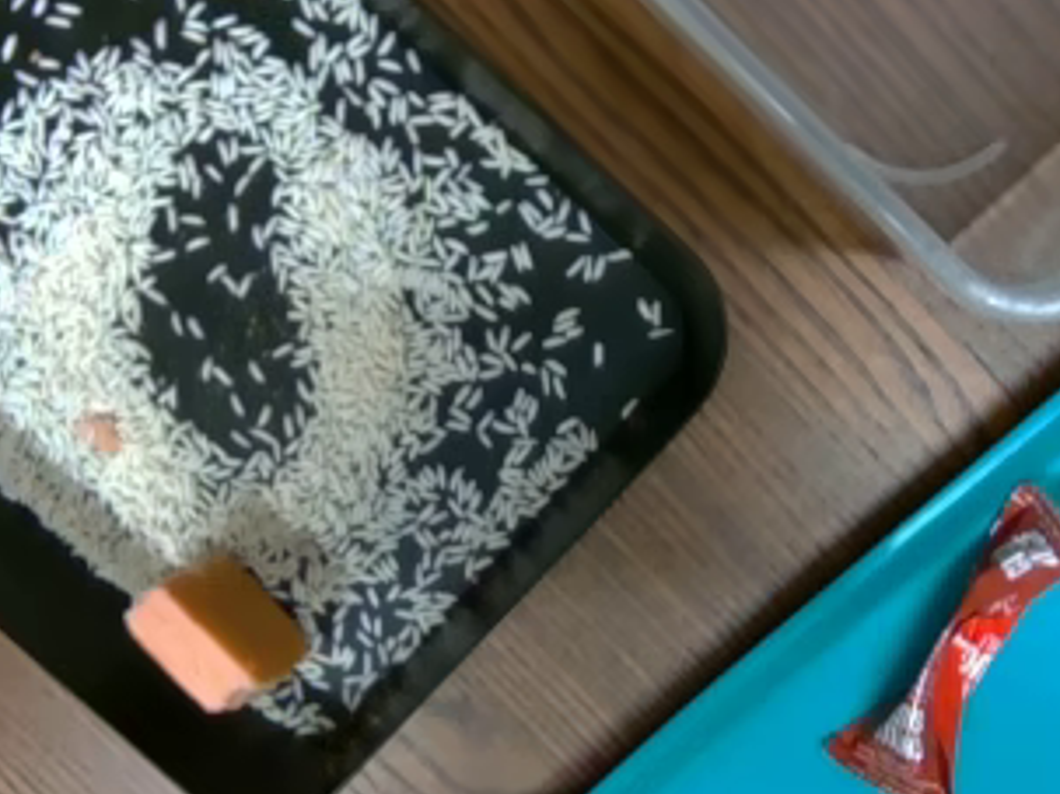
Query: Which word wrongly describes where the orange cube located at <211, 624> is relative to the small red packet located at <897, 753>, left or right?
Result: Right
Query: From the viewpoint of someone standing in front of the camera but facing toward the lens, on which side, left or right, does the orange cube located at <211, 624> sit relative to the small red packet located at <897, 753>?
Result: Right
